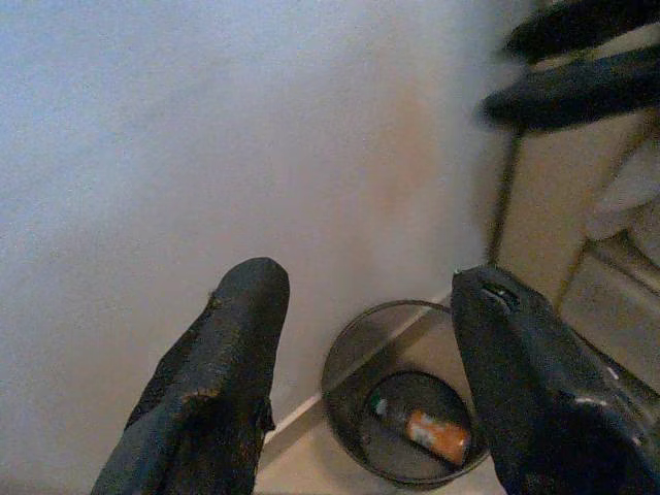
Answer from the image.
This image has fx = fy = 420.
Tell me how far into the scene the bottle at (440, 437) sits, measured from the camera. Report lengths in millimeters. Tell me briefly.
The camera sees the bottle at (440, 437) at a depth of 656 mm.

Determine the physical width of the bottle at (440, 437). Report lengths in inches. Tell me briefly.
Width-wise, the bottle at (440, 437) comes in at 1.9 in.

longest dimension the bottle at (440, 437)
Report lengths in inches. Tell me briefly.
Lengthwise, the bottle at (440, 437) comes in at around 6.7 in.

